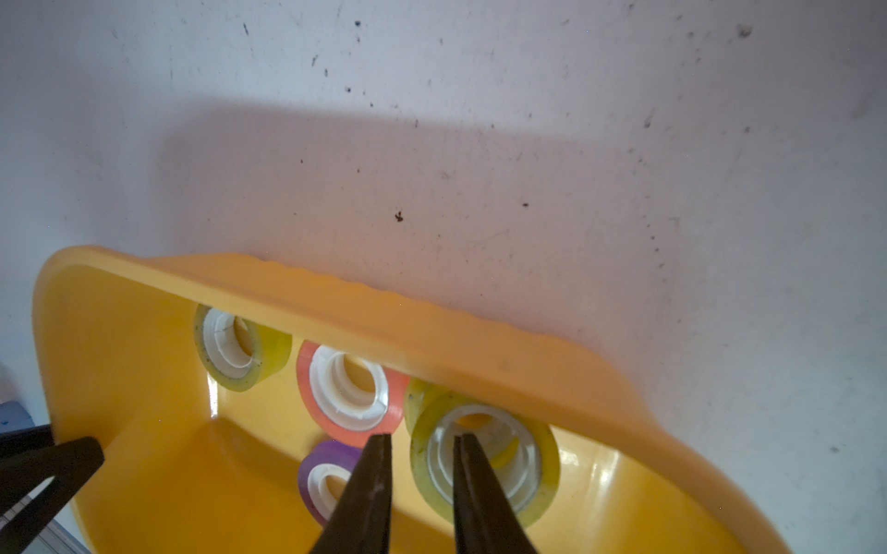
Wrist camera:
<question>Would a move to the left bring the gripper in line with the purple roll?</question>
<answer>yes</answer>
